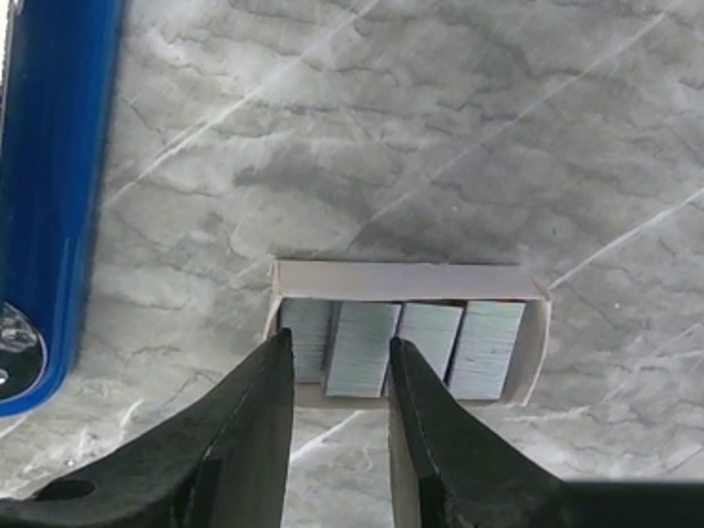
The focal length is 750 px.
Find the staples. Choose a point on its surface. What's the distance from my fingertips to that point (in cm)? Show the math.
Where the fingertips would meet: at (337, 353), depth: about 14.9 cm
Staples: at (483, 351), depth: about 15.7 cm
Forward = object depth - fingertip depth = 15.7 - 14.9 = 0.8 cm
Right of the fingertips: about 3.0 cm
Down from the fingertips: about 0.0 cm
Distance = sqrt(forward^2 + right^2 + down^2) = sqrt(0.8^2 + 3.0^2 + 0.0^2) = 3.1 cm
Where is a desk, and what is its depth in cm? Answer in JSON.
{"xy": [691, 38], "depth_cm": 13.9}
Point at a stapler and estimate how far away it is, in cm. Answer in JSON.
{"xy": [76, 38], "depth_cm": 12.0}
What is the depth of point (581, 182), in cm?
15.3
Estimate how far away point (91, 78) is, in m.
0.13
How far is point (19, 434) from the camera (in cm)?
17.3
